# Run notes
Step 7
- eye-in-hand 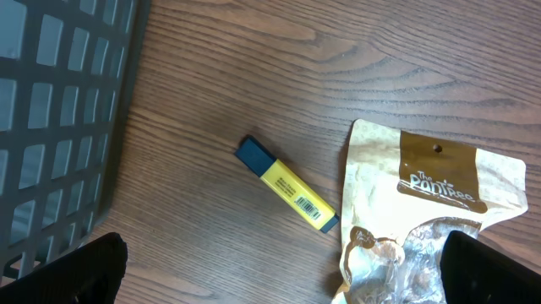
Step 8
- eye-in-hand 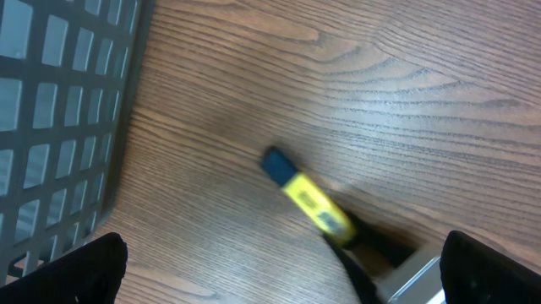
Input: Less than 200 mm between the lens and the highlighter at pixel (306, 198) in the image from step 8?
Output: nope
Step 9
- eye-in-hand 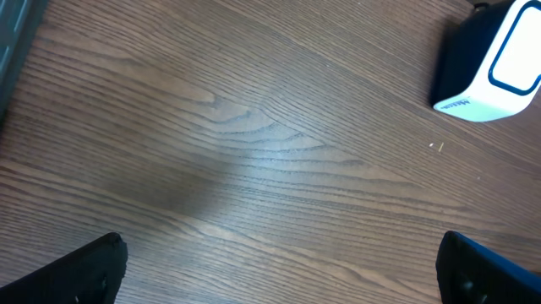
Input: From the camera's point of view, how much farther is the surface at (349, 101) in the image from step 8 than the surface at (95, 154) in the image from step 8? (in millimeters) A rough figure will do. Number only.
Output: 40
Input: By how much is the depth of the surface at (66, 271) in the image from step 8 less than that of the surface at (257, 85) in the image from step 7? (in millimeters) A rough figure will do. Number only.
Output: 191
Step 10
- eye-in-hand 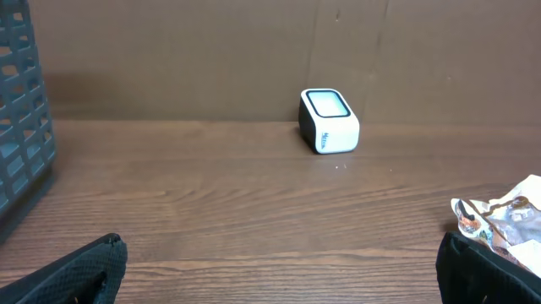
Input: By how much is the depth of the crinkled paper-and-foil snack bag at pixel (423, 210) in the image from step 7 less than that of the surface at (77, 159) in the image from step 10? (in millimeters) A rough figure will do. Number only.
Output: 217
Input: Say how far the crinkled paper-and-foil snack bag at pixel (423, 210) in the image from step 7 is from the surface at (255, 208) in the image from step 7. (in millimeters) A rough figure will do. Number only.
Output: 151
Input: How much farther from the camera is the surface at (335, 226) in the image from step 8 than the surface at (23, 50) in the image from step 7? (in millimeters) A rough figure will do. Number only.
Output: 129
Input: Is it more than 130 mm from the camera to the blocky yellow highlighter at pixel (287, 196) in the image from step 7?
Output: yep
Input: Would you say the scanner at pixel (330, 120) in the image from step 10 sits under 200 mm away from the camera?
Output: nope
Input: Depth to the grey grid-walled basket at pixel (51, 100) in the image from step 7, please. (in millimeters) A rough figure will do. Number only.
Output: 154
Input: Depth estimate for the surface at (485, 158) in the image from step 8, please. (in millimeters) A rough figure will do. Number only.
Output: 248
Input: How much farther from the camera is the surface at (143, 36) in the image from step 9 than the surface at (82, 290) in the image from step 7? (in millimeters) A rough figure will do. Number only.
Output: 185
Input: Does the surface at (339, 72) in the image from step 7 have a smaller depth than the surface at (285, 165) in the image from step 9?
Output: yep
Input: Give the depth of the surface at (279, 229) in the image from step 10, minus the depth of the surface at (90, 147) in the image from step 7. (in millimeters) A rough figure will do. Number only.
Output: 130
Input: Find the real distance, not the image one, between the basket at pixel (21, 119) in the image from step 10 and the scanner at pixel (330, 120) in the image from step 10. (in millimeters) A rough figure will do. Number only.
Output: 429
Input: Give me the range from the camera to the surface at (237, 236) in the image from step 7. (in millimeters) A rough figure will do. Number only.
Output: 282
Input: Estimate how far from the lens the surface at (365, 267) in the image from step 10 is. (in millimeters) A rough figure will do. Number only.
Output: 297
